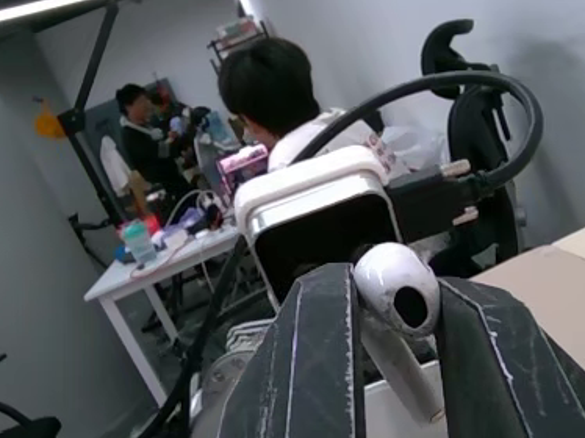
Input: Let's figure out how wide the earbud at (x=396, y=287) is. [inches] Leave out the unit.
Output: 0.4
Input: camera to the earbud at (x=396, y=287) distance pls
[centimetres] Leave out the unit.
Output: 9.3
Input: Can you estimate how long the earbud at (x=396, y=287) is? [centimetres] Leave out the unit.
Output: 1.6
